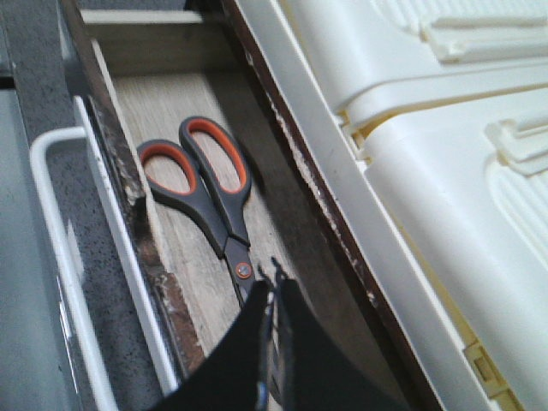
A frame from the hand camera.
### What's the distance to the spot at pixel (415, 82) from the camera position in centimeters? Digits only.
20.8

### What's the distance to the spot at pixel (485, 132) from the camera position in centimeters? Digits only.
20.8

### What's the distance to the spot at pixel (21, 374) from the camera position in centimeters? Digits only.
30.5

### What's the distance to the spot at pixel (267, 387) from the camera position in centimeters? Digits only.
7.1

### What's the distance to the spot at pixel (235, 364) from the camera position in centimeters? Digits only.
7.4

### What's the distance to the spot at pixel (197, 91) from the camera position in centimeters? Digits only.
32.1

